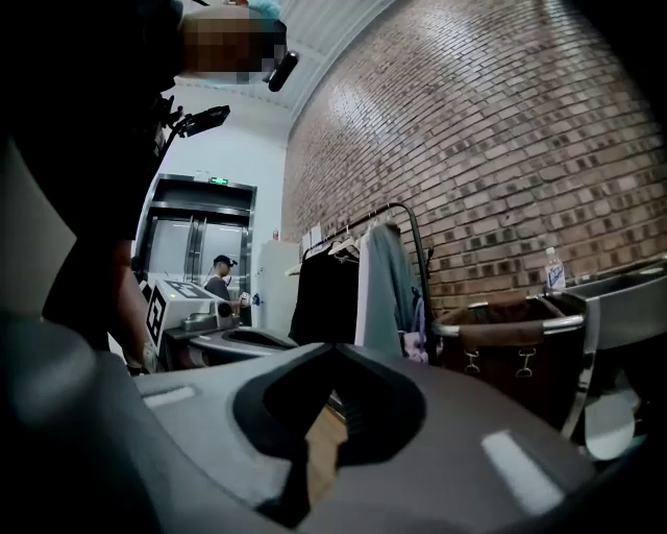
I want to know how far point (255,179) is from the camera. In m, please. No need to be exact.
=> 2.8
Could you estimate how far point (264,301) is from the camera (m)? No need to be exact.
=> 1.9
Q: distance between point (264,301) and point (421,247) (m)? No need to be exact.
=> 1.9
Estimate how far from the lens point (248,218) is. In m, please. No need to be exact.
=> 2.7
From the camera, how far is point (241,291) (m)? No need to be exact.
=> 2.5
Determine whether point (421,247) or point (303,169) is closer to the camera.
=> point (421,247)
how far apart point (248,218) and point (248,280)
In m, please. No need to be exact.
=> 1.2
